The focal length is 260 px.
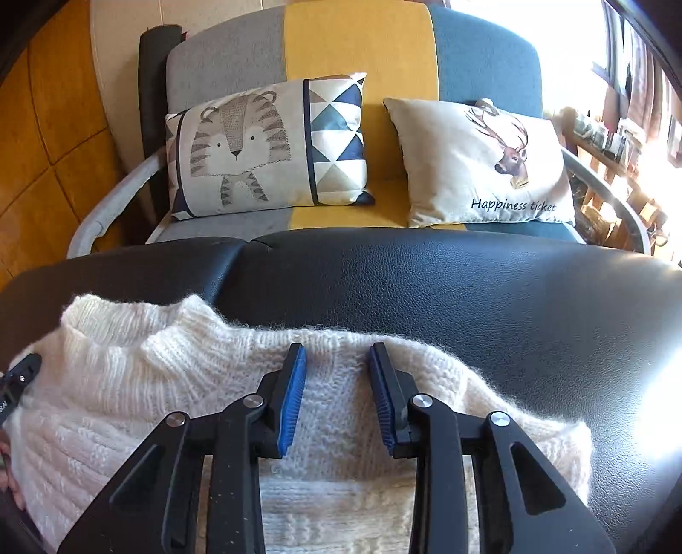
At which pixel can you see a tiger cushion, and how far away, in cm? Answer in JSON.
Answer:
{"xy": [256, 145], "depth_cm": 49.8}

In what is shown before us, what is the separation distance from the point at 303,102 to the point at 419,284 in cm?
50.8

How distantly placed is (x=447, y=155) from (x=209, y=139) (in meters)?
0.541

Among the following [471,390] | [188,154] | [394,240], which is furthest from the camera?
[188,154]

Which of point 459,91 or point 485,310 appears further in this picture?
point 459,91

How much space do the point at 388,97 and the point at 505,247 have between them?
568 millimetres

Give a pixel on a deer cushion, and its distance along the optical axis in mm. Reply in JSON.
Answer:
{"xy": [482, 166], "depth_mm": 484}

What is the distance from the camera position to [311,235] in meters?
0.220

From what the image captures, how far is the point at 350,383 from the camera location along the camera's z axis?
0.111 m

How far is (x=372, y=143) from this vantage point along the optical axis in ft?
1.959

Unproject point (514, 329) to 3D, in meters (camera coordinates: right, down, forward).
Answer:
(0.122, 0.031, 0.150)

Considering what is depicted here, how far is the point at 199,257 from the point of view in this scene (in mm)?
204

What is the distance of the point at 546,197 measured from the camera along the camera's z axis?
505 millimetres

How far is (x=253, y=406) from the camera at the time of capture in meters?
0.075

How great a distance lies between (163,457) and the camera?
50 millimetres

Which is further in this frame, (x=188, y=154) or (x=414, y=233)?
(x=188, y=154)

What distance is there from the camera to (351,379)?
11.2cm

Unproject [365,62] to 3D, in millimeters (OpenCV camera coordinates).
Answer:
(70, -576, 494)

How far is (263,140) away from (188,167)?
0.651 feet
